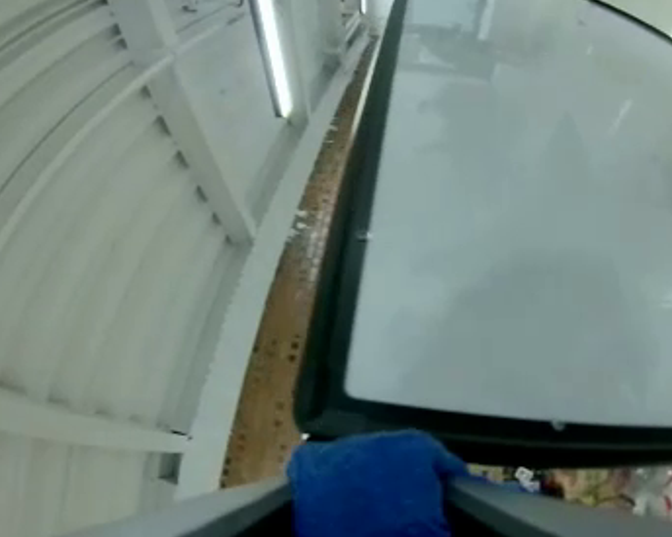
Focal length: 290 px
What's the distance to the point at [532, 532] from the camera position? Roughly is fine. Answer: 2in
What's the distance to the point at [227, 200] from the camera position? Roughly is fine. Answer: 75in
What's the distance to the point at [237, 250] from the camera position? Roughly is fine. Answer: 86in
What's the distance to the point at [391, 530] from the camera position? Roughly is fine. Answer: 2in
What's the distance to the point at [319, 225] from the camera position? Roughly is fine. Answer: 88in
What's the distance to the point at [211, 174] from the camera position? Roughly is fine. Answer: 70in
